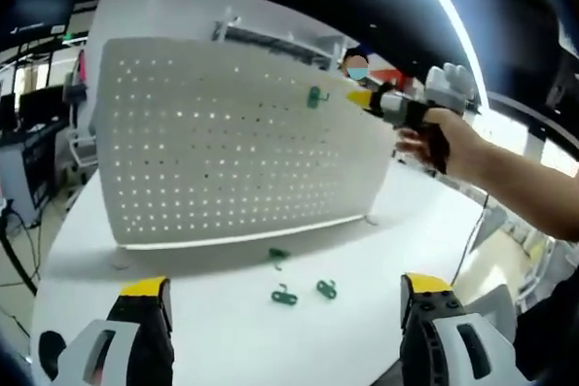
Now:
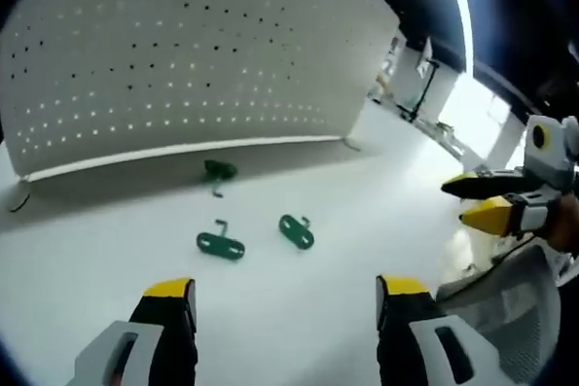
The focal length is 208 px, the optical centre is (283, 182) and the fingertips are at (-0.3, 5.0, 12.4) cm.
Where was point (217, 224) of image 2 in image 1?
[280, 286]
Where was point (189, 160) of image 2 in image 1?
[256, 247]
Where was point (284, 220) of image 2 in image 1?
[320, 283]
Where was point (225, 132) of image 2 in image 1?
[279, 225]
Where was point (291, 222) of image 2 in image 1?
[323, 284]
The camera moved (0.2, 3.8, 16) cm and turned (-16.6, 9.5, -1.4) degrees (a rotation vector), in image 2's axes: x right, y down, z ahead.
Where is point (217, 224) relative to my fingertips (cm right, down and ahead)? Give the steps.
Same point in image 1: (280, 286)
Lens distortion: too large to triangulate
Estimated depth ≈ 20.5 cm
Right of the camera ≈ -6.9 cm
Down from the camera ≈ 4.4 cm
Offset = (right, down, depth) − fingertips = (-6.9, 4.4, 20.5) − (-0.3, 5.0, 12.4) = (-6.6, -0.6, 8.1) cm
Is that point where the fingertips would close? no
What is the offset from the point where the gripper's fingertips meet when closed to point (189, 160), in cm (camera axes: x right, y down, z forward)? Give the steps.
Same point in image 1: (256, 247)
Lens distortion: too large to triangulate
Estimated depth ≈ 26.9 cm
Right of the camera ≈ -13.2 cm
Down from the camera ≈ -3.0 cm
Offset = (right, down, depth) − fingertips = (-13.2, -3.0, 26.9) − (-0.3, 5.0, 12.4) = (-12.9, -8.0, 14.5) cm
Is that point where the fingertips would close? no
